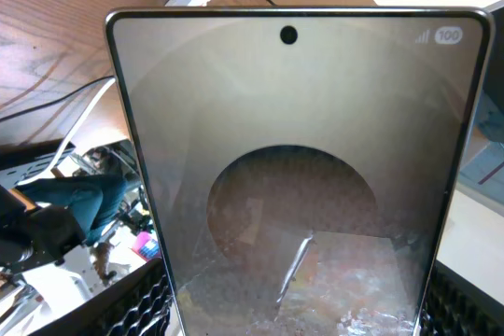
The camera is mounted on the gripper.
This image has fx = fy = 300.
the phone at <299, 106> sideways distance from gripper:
right: 1 millimeter
